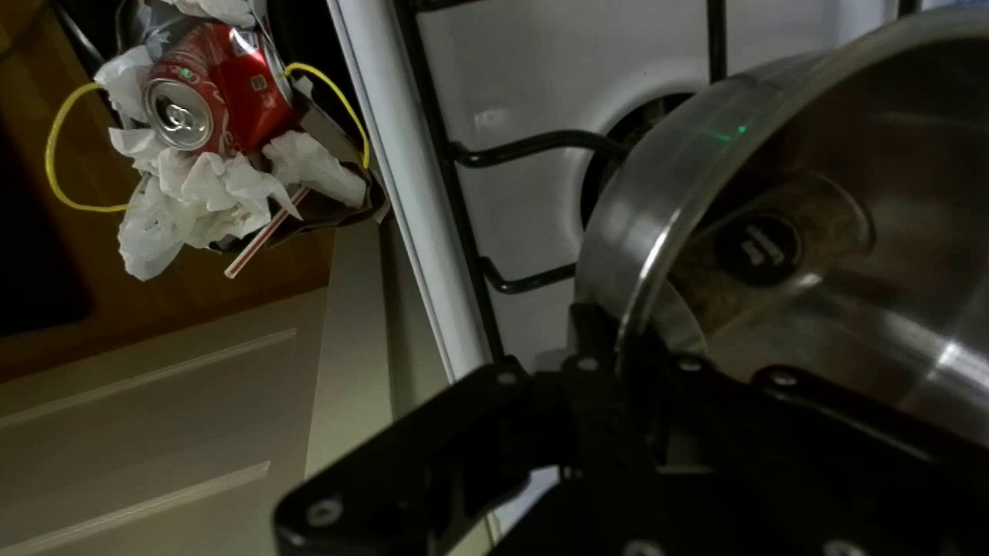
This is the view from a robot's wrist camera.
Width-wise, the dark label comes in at 1.2 inches.
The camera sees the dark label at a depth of 8.0 inches.
